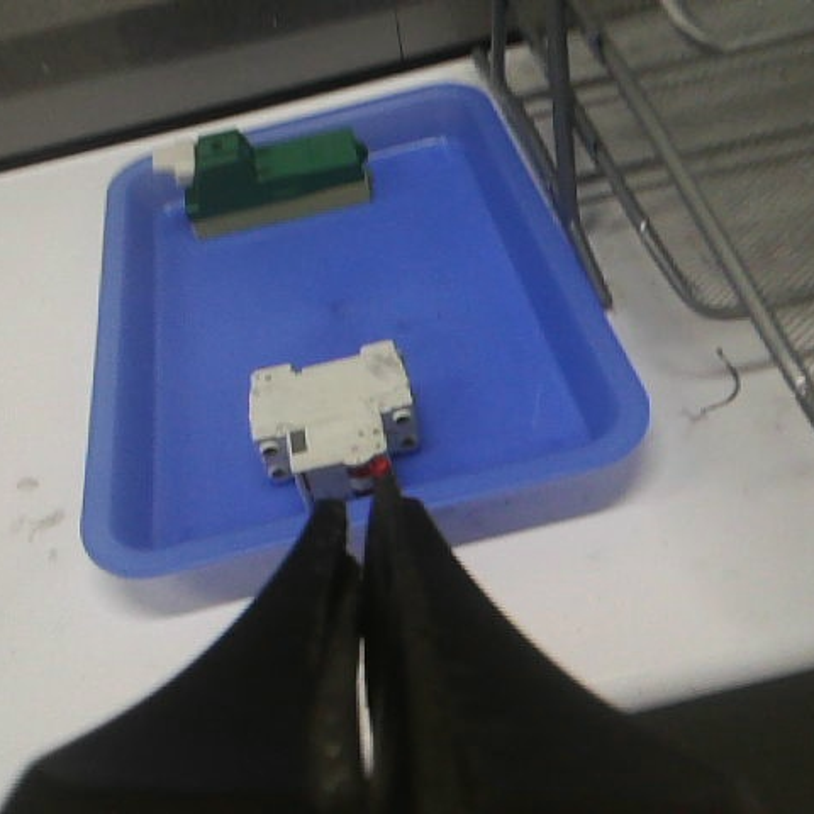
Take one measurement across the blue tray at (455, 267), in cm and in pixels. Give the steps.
Real span: about 25.7 cm
Opposite edges: (94, 387), (578, 266)
Span in the image = sqrt((578 - 94)^2 + (387 - 266)^2) = 499 px
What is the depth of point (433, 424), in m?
0.414
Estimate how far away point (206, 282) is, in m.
0.519
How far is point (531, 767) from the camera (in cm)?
5.8
